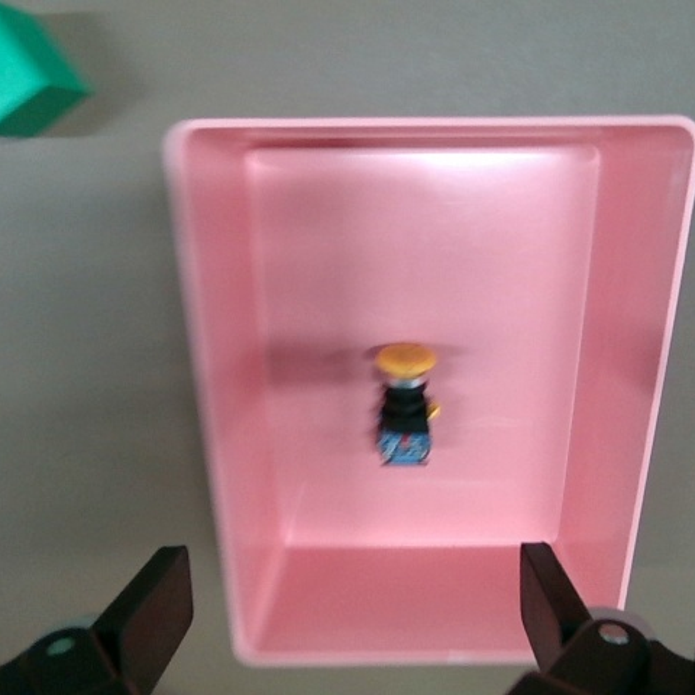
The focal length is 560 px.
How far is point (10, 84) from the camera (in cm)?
28.9
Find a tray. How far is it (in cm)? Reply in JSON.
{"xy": [433, 129], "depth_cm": 26.3}
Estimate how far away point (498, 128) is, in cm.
26.0
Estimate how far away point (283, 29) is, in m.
0.321
